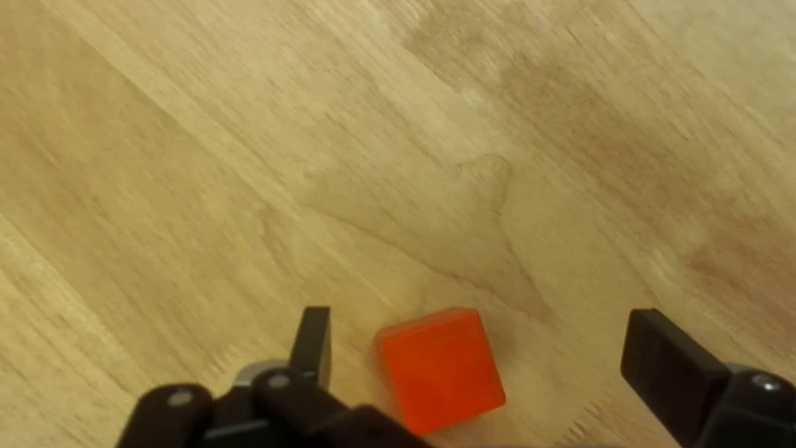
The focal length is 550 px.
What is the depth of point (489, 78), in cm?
20.8
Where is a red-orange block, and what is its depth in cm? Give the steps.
Pixel: (435, 348)
Endpoints: (424, 317), (458, 421)
Span in the image = √((458 − 424)² + (421 − 317)²) = 109 px
True span ≈ 3.4 cm
Depth = focal length × true span ÷ span in the image = 550 × 3.4 ÷ 109 = 17.2 cm
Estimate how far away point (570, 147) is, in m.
0.209
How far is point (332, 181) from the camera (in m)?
0.201
